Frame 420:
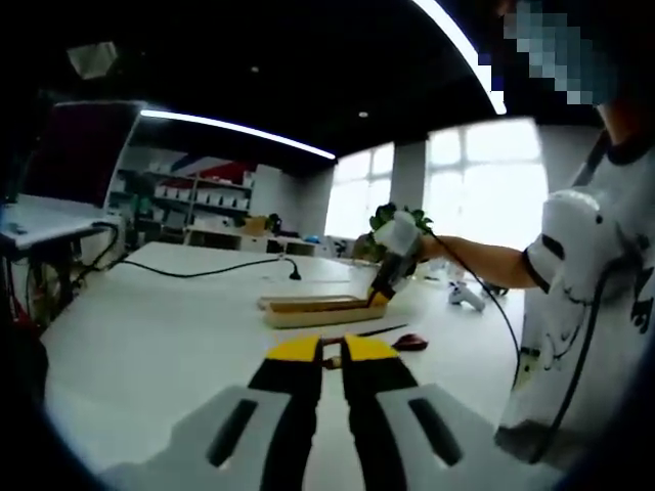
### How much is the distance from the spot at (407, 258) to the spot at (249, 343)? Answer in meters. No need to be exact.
roughly 0.30 metres

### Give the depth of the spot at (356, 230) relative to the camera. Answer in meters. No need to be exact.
roughly 3.85 metres

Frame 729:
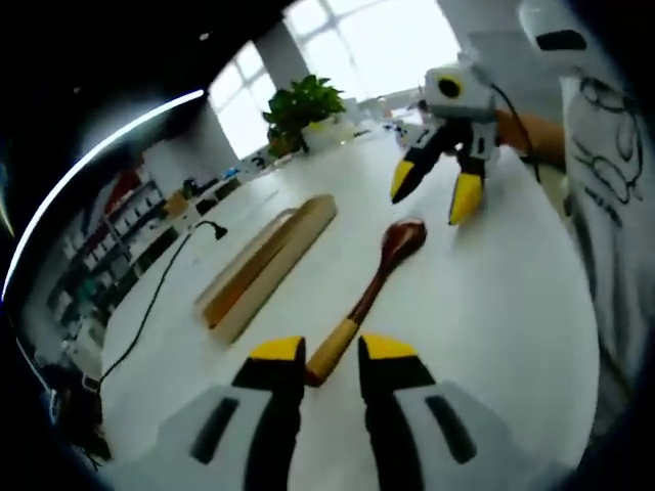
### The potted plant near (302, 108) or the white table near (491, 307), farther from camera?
the potted plant

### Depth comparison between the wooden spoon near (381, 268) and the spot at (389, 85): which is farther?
the spot at (389, 85)

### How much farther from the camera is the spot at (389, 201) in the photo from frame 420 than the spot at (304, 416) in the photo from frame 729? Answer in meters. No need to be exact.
3.14 metres

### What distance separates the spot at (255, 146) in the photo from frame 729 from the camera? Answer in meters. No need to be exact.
roughly 3.32 metres

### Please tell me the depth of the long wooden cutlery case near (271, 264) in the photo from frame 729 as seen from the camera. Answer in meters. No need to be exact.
roughly 0.22 metres

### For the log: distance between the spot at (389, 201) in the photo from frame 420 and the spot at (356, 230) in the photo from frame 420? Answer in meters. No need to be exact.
roughly 0.87 metres

